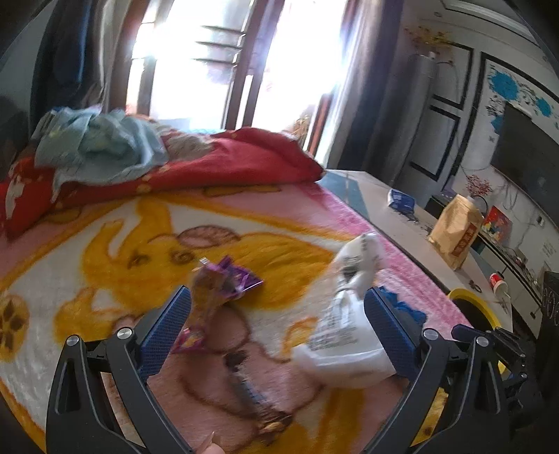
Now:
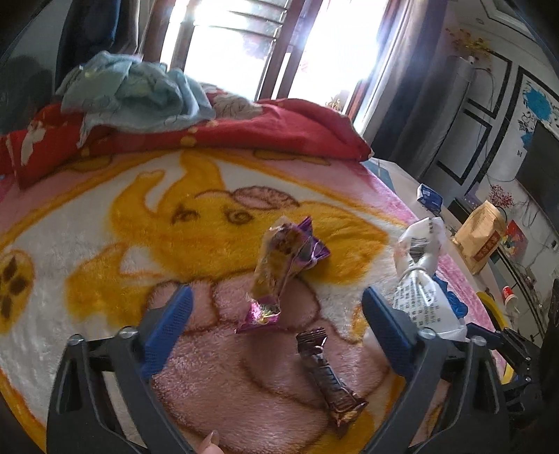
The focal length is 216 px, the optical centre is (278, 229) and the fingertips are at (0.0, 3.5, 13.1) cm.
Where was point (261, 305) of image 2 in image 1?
[191, 332]
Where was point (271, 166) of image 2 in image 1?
[218, 202]
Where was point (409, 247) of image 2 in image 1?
[342, 267]
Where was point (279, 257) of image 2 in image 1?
[203, 292]
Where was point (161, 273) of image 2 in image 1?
[121, 309]
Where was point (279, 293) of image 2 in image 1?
[206, 322]
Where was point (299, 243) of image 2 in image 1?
[220, 279]
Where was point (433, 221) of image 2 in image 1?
[367, 238]
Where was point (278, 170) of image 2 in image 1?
[224, 206]
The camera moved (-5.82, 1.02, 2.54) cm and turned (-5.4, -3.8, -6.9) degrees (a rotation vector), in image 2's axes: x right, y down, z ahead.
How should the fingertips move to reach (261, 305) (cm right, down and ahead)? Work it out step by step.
Match in image 1: (191, 332)
Lens distortion: too large to triangulate
Depth by eye ~ 13.1 cm
Right of the camera ~ -1.1 cm
Down from the camera ~ 4.8 cm
From the fingertips = (right, down, depth) - fingertips = (-1.1, 4.8, 13.1) - (0.0, 3.5, 13.1) = (-1.1, 1.3, 0.0) cm
Between the fingers? maybe
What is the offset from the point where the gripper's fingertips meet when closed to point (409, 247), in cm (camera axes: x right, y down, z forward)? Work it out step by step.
Match in image 1: (342, 267)
Lens distortion: too large to triangulate
Depth by eye ~ 19.4 cm
Right of the camera ~ 13.7 cm
Down from the camera ~ 1.8 cm
From the fingertips = (right, down, depth) - fingertips = (13.7, 1.8, 19.4) - (0.0, 3.5, 13.1) = (13.7, -1.7, 6.3) cm
Between the fingers? no
